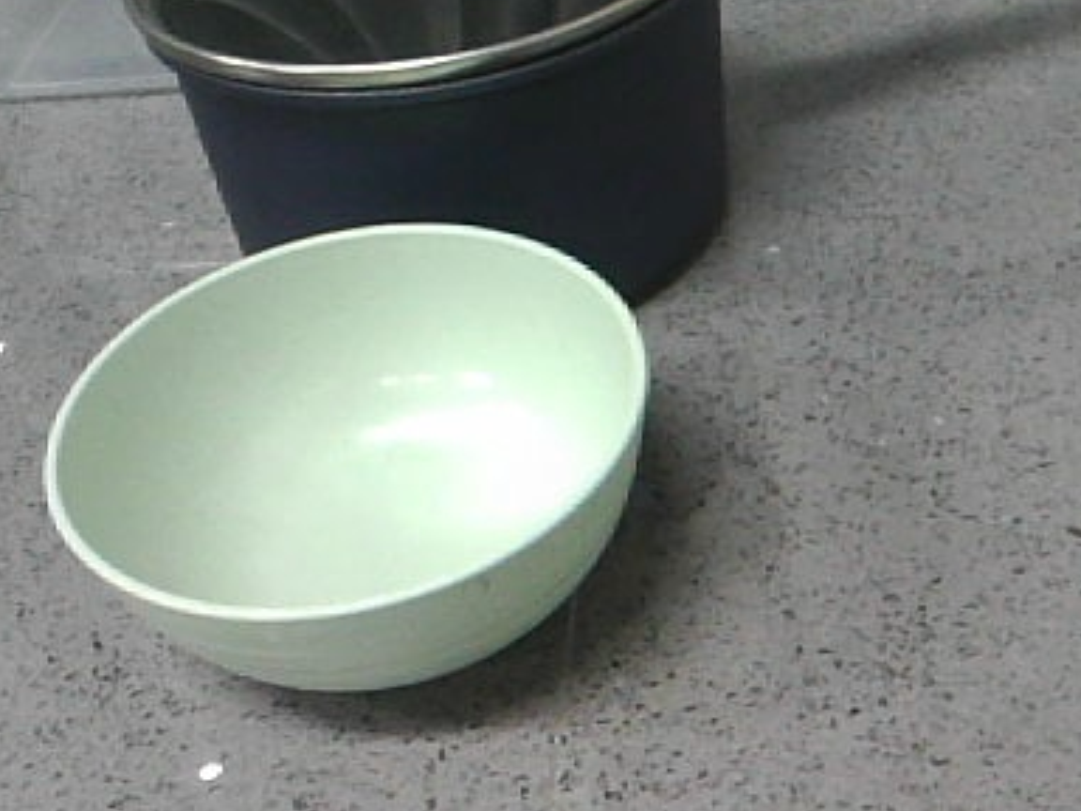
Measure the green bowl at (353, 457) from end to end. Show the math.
Real size ≈ 13.0 cm
Edge pixels: (46, 457), (634, 457)
Size in the image = 634 - 46 = 588 px
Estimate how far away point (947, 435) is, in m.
0.366
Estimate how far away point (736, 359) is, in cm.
39.6
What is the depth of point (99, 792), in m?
0.314
